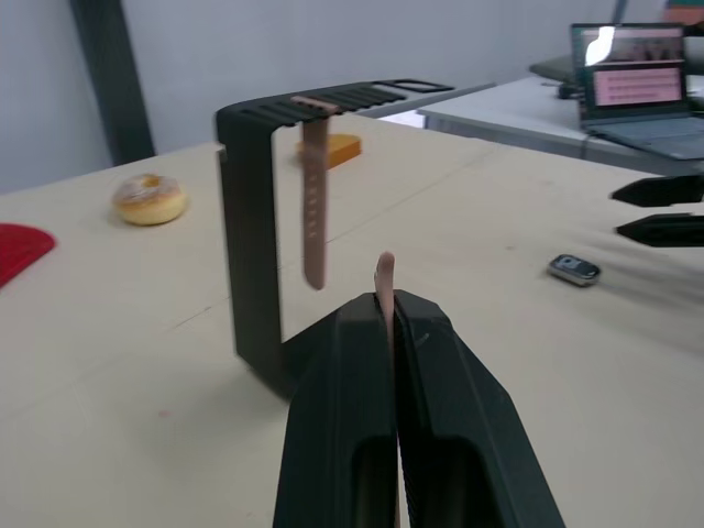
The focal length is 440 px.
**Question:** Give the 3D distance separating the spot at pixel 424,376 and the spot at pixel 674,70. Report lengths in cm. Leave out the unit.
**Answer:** 135.0

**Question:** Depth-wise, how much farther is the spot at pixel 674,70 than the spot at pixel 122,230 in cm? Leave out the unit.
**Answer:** 58.6

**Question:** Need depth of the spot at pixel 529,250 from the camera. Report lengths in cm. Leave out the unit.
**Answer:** 42.9

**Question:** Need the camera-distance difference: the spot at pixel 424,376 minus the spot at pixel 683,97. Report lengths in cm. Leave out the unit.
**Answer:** -97.5

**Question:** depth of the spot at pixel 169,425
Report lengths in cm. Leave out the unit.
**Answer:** 24.5

